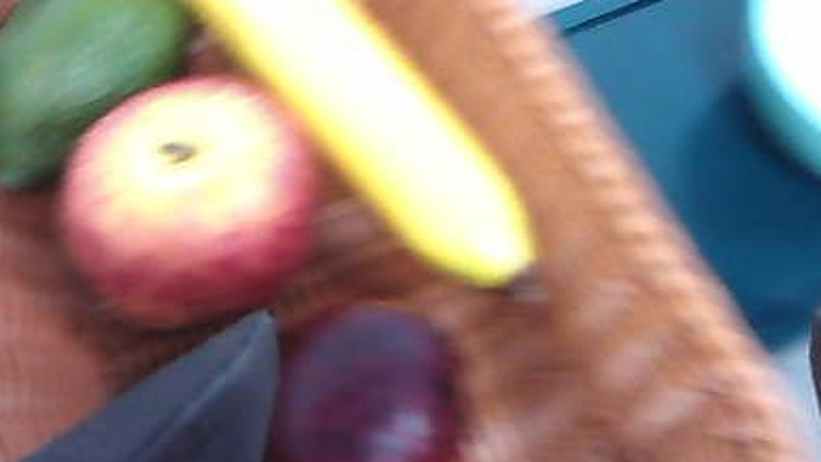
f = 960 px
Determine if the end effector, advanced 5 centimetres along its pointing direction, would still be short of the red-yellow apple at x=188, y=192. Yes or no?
yes

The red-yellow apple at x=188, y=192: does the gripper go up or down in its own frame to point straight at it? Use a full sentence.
To aim directly at the red-yellow apple at x=188, y=192, the end effector must shift, in its own frame, down.

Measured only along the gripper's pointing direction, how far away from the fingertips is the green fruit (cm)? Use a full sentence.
Along the tool axis, the green fruit sits beyond the tool tip by 18.8 centimetres.

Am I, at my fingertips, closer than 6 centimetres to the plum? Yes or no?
no

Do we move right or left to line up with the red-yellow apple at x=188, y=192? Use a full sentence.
From the hand's current position, the red-yellow apple at x=188, y=192 is to the left.

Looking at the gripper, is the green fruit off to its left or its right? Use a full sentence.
Relative to my fingers, the green fruit is on my left.

